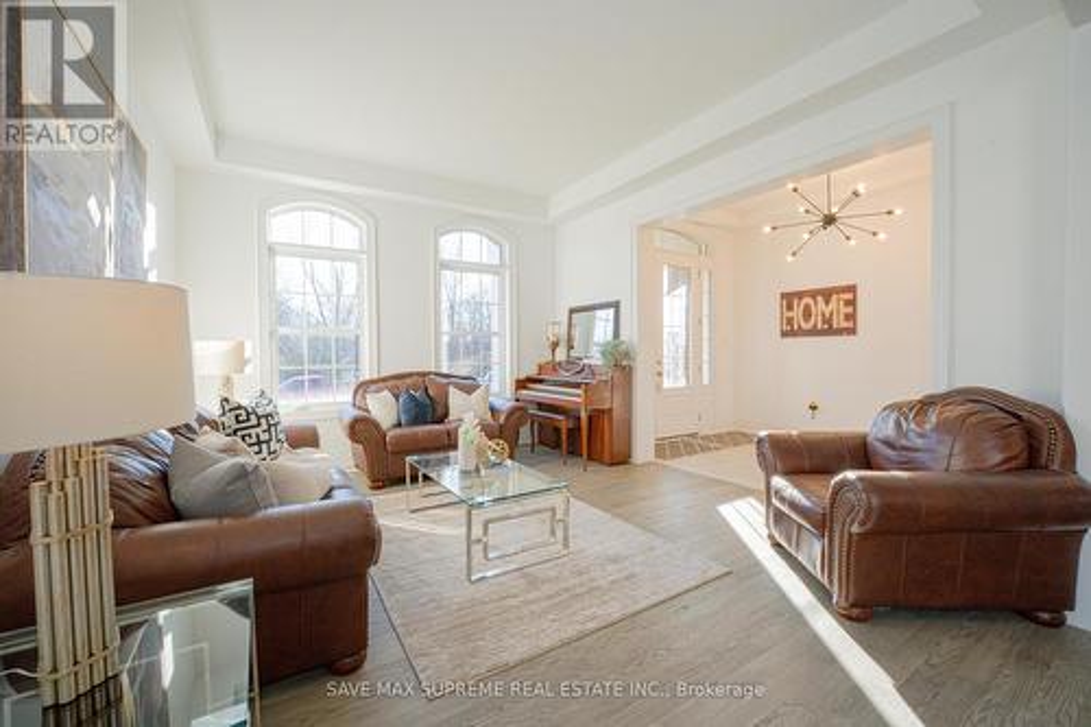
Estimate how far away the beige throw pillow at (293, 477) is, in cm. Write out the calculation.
Endpoints: (263, 467), (332, 467)
Physical size ≈ 27.2 cm
Size in the image = 332 − 263 = 69 px
Focal length ≈ 470 px
Depth = focal length × physical size / size in the image = 470 × 27.2 / 69 = 185.3 cm
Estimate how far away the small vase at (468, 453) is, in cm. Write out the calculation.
Endpoints: (467, 439), (467, 473)
Physical size ≈ 21.8 cm
Size in the image = 473 − 439 = 34 px
Depth = focal length × physical size / size in the image = 470 × 21.8 / 34 = 301.4 cm
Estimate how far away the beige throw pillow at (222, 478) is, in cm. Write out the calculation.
Endpoints: (167, 485), (271, 485)
Physical size ≈ 34.7 cm
Size in the image = 271 − 167 = 104 px
Depth = focal length × physical size / size in the image = 470 × 34.7 / 104 = 156.8 cm
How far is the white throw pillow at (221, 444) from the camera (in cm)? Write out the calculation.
Endpoints: (196, 436), (255, 456)
Physical size ≈ 27.9 cm
Size in the image = √((255 − 196)² + (456 − 436)²) = 62 px
Depth = focal length × physical size / size in the image = 470 × 27.9 / 62 = 211.5 cm
